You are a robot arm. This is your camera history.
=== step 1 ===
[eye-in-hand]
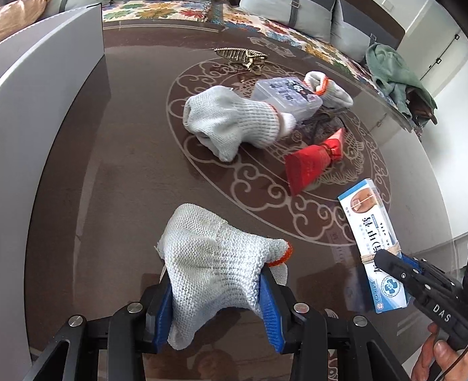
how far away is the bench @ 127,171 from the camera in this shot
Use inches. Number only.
6.3

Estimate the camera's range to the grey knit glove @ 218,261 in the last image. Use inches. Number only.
4.2

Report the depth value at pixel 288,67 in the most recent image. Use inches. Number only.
14.0

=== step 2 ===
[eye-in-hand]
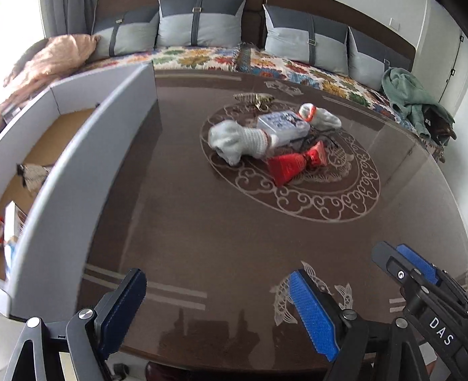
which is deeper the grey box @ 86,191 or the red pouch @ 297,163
red pouch

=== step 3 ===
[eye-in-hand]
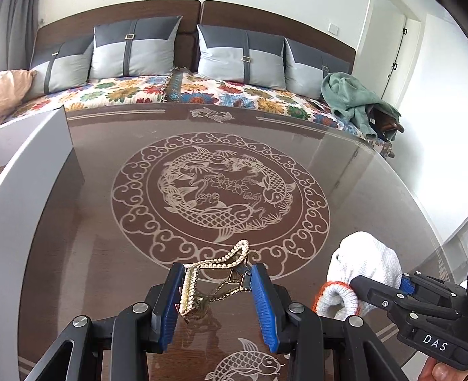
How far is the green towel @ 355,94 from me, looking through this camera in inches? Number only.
42.2

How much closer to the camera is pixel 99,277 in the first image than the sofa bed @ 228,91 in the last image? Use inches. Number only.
33.4

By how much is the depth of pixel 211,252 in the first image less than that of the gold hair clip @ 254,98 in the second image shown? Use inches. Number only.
12.6

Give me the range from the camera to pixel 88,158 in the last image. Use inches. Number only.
12.6

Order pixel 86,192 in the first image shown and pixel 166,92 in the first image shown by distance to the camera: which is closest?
pixel 86,192 in the first image shown

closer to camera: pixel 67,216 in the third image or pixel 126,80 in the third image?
pixel 67,216 in the third image

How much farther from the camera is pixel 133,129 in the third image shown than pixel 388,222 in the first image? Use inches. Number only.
9.6

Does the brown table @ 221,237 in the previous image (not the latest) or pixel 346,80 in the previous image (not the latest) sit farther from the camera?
pixel 346,80 in the previous image (not the latest)

